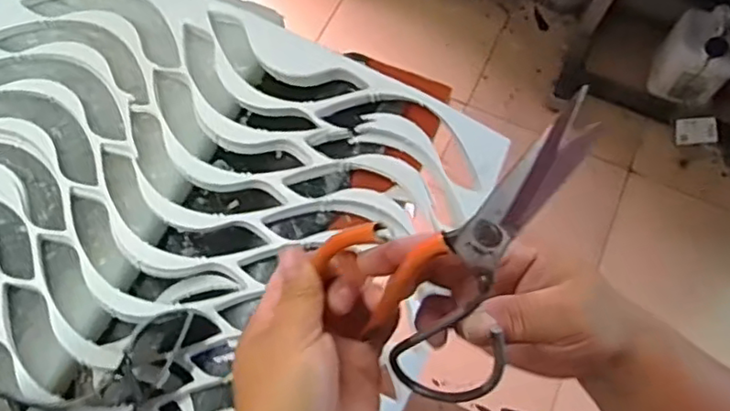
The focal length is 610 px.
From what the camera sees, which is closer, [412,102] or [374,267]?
[374,267]

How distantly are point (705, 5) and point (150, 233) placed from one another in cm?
169.5

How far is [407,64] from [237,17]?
132.7 centimetres

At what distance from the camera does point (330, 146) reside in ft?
1.912

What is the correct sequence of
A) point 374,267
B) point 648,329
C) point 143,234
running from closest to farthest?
point 374,267, point 648,329, point 143,234

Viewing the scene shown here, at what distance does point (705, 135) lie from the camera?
177.3 centimetres

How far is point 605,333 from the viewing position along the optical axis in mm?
321

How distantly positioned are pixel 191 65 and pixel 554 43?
1602 millimetres

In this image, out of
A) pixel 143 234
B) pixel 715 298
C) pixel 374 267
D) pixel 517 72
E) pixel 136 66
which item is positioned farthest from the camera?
pixel 517 72

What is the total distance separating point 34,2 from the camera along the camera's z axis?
609 millimetres

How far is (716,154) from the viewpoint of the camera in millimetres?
1787

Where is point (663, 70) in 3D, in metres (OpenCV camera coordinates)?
(0.853, -0.384, 1.752)

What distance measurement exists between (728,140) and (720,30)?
1.083 feet

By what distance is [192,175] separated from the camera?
0.548 metres

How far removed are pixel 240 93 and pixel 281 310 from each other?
31.6cm

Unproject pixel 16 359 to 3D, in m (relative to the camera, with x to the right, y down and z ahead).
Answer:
(-0.268, 0.119, 0.469)

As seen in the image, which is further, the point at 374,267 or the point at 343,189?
the point at 343,189

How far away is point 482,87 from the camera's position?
181.8 centimetres

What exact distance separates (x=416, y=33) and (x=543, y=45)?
408mm

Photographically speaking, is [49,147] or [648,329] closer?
[648,329]

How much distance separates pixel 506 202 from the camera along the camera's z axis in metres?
0.252

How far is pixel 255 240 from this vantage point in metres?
0.552

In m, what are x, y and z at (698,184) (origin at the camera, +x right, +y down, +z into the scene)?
(0.941, -0.059, 1.730)
